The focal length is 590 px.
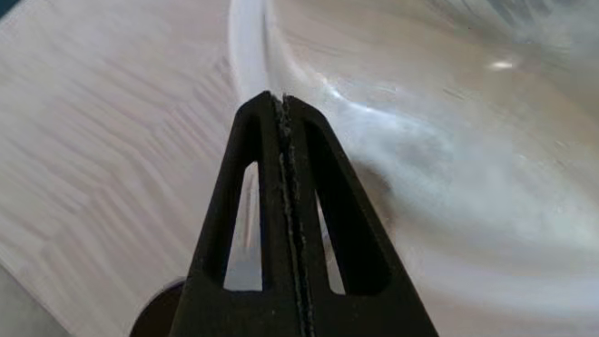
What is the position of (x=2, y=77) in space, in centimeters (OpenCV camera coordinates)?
(-25.9, -7.9, 47.6)

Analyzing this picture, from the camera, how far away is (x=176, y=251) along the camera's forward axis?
1.388 ft

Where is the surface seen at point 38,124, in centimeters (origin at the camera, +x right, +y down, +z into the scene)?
(-21.7, -3.6, 46.1)

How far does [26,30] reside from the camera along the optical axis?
1.618ft

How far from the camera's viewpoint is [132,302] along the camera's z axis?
41.2cm

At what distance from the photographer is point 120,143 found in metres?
0.455

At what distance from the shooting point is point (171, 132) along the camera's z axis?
45.8 cm

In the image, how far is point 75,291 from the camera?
415mm

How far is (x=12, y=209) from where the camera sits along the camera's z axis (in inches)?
17.18

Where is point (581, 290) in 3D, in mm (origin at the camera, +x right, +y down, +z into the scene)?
(85, 37, 191)

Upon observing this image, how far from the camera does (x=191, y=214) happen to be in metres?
0.432

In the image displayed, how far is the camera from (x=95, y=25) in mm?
494
